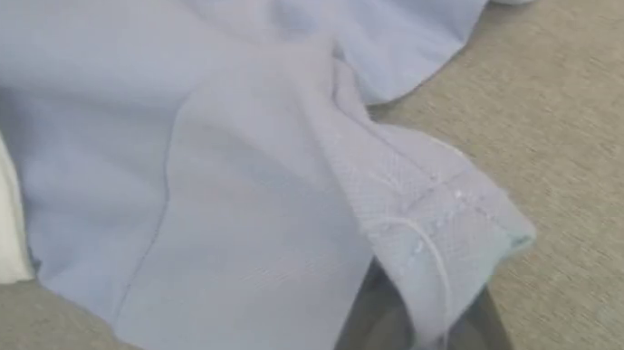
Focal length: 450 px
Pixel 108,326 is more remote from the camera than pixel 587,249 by 0.045 meters.
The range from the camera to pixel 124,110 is 0.200 meters.
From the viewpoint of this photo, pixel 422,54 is 0.203 meters away.
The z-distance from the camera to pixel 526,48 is 0.188 meters.
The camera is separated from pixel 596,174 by 0.162 meters.
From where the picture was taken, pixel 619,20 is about 0.181 meters away.
